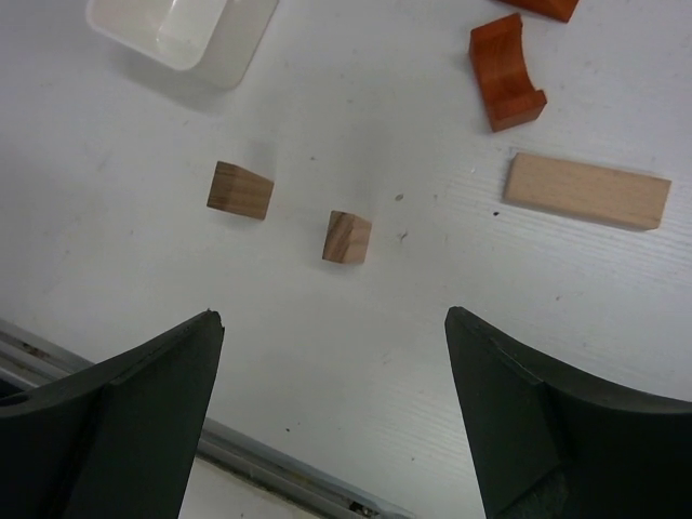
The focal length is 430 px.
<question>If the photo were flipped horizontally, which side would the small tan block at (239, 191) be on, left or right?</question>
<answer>right</answer>
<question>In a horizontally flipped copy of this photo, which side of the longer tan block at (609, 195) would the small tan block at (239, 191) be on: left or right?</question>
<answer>right</answer>
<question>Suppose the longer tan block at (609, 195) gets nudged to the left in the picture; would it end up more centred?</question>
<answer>yes</answer>
